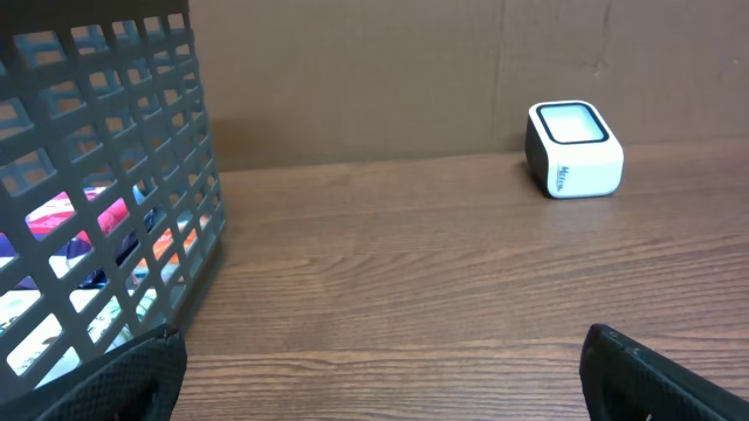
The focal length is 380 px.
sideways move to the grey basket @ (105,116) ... left 15.8 centimeters
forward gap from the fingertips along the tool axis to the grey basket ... 15.3 centimeters
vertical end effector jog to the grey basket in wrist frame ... up 2.5 centimeters
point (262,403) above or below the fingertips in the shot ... below
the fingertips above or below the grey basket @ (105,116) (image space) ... below
